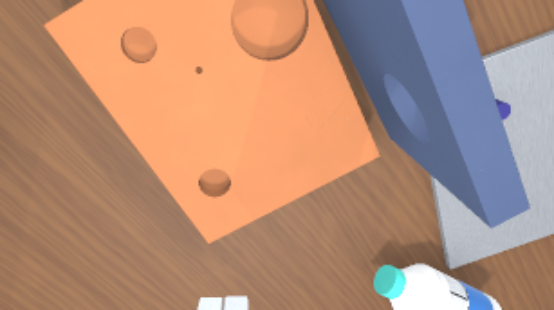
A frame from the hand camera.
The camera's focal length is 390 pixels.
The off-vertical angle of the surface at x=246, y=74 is 90°.
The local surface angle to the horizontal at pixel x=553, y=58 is 0°.
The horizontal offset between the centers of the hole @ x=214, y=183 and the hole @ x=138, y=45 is 113 mm.
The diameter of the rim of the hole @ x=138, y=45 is 23 mm.
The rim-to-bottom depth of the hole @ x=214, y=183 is 11 mm.
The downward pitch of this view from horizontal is 65°.
